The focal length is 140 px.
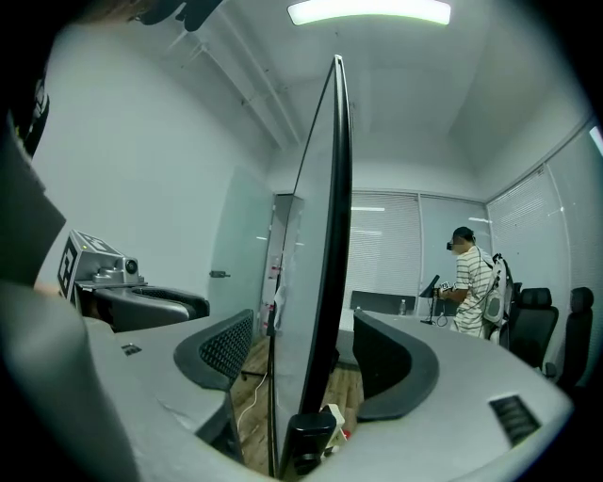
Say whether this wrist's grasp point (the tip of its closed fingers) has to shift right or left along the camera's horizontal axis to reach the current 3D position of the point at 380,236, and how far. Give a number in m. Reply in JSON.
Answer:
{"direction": "right", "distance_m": 0.968}

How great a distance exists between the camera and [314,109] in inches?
68.24

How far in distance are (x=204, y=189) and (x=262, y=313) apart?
1.859 meters

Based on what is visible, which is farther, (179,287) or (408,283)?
(408,283)

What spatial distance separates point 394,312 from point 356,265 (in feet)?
2.392

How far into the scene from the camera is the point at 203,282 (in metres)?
1.325

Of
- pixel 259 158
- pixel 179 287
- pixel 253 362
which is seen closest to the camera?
pixel 179 287

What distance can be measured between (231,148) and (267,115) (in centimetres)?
82.9

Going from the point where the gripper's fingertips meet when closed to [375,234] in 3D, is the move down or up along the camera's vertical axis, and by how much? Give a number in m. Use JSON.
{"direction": "up", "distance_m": 0.120}

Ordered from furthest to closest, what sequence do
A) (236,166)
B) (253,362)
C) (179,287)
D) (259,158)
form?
(259,158) > (236,166) > (253,362) > (179,287)

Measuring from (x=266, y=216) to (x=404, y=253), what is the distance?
1964 mm

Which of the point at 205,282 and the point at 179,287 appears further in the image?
the point at 205,282

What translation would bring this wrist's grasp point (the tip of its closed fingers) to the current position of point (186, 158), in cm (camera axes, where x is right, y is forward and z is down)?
(-112.5, 94.0, -85.3)

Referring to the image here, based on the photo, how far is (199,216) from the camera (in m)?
1.275

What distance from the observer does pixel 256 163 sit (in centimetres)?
201.7

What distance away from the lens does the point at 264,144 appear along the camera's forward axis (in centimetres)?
212.7

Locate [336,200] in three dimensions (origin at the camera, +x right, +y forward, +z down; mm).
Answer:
(27, 107, -31)

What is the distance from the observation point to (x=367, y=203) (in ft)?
5.688

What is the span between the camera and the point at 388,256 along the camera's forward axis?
1552mm

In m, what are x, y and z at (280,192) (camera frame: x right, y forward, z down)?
(-0.348, 2.197, -0.767)

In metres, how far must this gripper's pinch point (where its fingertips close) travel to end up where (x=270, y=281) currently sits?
2.255

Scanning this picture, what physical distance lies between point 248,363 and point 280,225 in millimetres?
1975

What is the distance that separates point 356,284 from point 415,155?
209.3 cm

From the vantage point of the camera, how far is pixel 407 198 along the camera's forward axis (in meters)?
1.576

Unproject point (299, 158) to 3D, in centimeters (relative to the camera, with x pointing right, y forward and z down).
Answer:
(-4.9, 222.9, -139.5)

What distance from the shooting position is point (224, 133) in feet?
4.578
